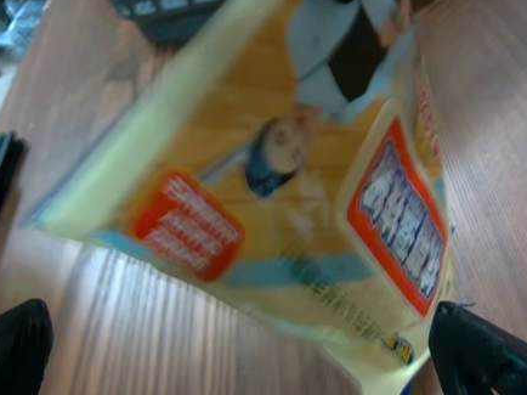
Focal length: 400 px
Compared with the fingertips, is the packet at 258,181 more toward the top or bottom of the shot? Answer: The packet at 258,181 is nearer the top of the shot than the fingertips.
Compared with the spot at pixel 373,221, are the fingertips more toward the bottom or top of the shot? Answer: The fingertips are closer to the bottom edge than the spot at pixel 373,221.
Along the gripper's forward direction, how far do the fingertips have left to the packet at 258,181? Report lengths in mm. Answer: Roughly 20 millimeters ahead of the tips.
